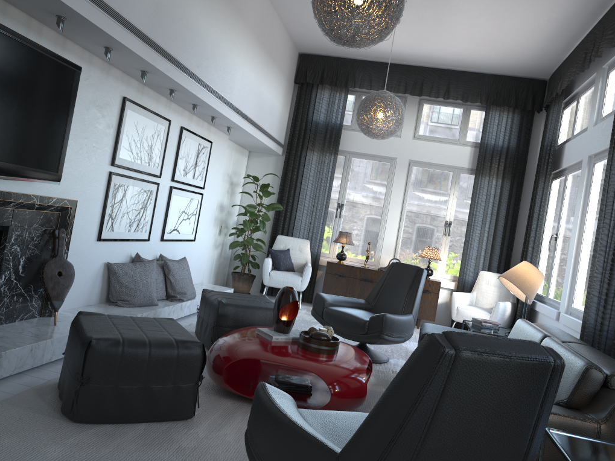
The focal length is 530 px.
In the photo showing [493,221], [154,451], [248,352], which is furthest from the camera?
[493,221]

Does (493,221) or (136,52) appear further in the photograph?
(493,221)

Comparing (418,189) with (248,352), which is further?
(418,189)

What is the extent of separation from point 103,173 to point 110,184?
0.12m

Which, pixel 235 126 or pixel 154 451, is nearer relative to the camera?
pixel 154 451

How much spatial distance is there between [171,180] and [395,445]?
13.3 feet

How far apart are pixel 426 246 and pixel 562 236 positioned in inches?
61.1

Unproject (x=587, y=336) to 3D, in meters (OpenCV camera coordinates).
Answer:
(2.04, 0.77, 3.93)

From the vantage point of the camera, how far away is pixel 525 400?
1315 millimetres

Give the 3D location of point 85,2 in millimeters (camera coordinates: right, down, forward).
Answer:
(-1155, -1185, 2736)

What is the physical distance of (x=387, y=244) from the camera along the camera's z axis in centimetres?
703

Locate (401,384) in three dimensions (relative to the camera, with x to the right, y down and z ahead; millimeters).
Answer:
(227, 370, 1305)

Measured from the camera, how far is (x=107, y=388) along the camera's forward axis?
7.75ft

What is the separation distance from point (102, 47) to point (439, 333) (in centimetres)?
291

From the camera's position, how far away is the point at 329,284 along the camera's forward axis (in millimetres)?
6660

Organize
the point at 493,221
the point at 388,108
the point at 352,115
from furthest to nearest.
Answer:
the point at 352,115 → the point at 493,221 → the point at 388,108

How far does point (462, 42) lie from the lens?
19.3 feet

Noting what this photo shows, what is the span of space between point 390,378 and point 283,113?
4.09 metres

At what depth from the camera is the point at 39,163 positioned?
302 cm

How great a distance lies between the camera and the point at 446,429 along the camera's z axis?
50.7 inches

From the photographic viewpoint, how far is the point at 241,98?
5.30m

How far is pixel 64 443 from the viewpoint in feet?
7.00

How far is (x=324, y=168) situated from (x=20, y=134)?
4.62m
